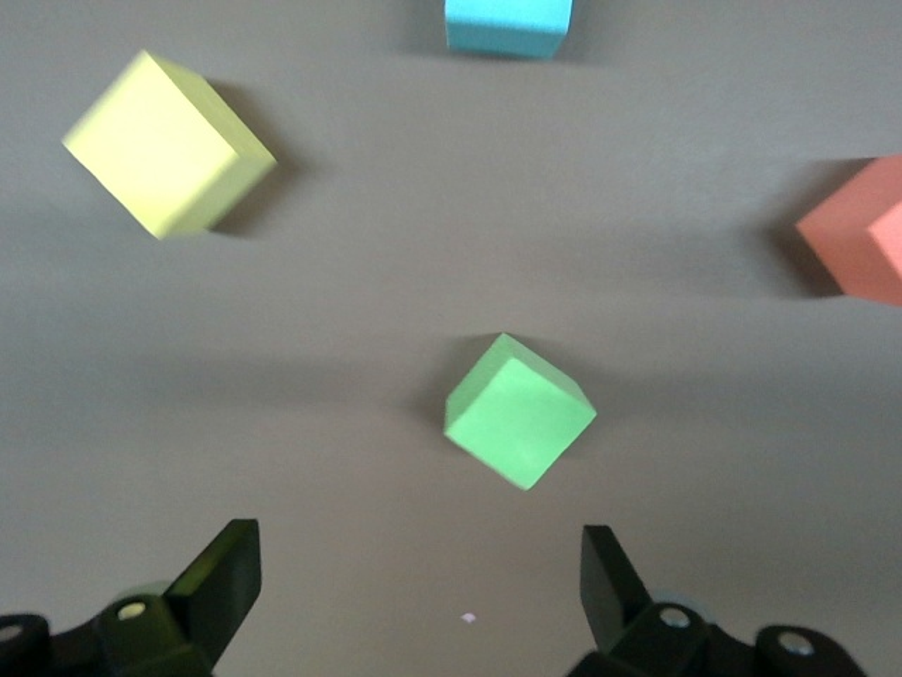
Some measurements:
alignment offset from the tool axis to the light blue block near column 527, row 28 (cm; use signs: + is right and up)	(+4.5, +20.5)
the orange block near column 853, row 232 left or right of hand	right
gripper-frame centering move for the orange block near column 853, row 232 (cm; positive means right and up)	(+22.1, +11.1)
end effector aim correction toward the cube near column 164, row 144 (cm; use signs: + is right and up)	(-13.5, +15.2)
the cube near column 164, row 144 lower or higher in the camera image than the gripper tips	higher
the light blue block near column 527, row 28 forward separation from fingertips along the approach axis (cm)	11.6
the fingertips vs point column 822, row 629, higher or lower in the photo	higher
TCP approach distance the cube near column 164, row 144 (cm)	11.9
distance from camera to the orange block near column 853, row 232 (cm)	28.7
